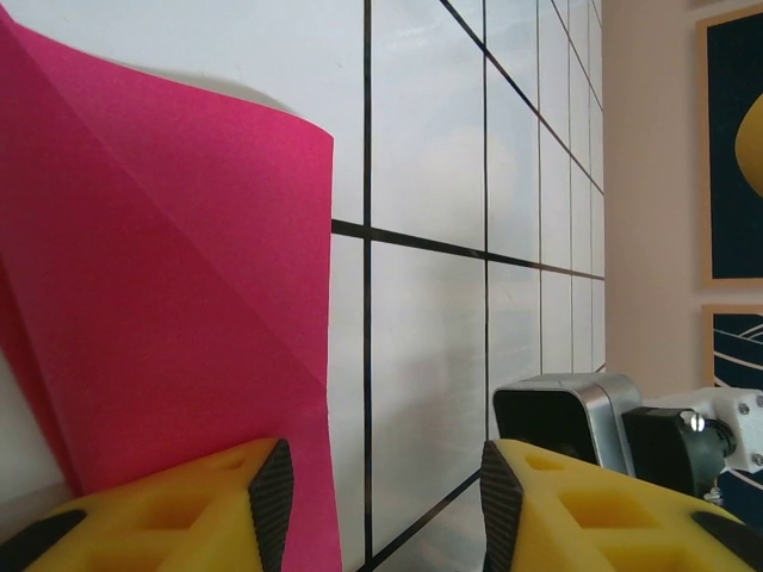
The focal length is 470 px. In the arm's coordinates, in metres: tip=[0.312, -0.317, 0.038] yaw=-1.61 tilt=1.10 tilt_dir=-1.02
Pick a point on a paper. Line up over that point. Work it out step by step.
Paper: at (165, 205)
Where the gripper would land: (294, 443)
Gap right in the image ≈ -0.033 m
Gap up in the image ≈ 0.048 m
Image right, in the arm's axes = (cos(yaw), sin(yaw)) = (cos(-1.61), sin(-1.61)) = (-0.039, -0.999)
Image up, in the arm's axes = (-sin(yaw), cos(yaw)) = (0.999, -0.039)
Move = gap right * image right + gap up * image up = -0.033 * (-0.039, -0.999) + 0.048 * (0.999, -0.039) = (0.049, 0.031) m
New position = tip + move = (0.312, -0.317) + (0.049, 0.031) = (0.361, -0.286) m
Distance to move = sqrt(0.049^2 + 0.031^2) = 0.058 m
Lined up already (within 0.02 m)? 0.058 >= 0.02, so no
